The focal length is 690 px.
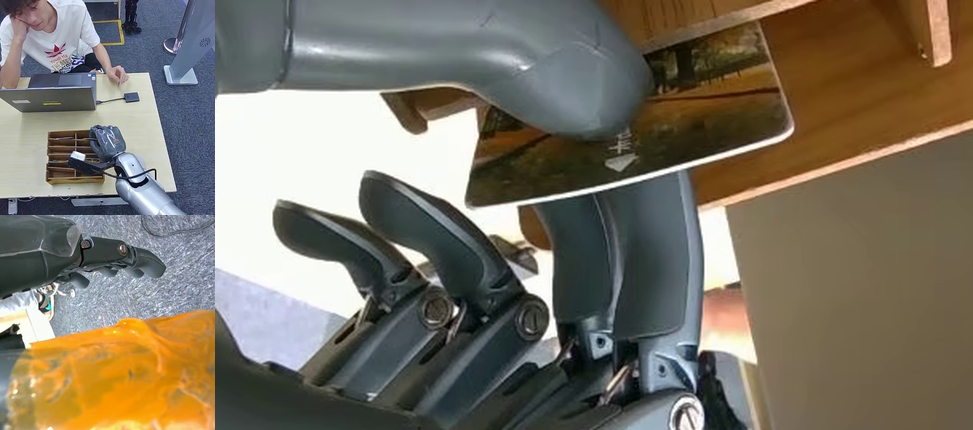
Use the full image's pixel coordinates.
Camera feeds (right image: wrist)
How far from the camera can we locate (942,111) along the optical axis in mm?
134

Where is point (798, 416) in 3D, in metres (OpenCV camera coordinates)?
(0.075, 0.074, 0.243)

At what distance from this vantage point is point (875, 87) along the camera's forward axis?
0.142 m

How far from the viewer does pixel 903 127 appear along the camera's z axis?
0.443 feet

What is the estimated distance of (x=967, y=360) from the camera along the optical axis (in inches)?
8.97

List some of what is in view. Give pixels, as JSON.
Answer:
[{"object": "room key card", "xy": [642, 126]}]

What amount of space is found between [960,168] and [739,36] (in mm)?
197

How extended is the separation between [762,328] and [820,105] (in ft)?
0.497

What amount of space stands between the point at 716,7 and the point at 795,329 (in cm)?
17.3

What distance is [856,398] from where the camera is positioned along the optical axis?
23.8 centimetres

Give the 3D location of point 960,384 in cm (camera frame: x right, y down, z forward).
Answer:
(12.6, 5.8, 22.4)

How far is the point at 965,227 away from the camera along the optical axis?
0.860 ft

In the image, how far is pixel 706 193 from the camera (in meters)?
0.144

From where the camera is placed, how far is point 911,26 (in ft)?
0.460
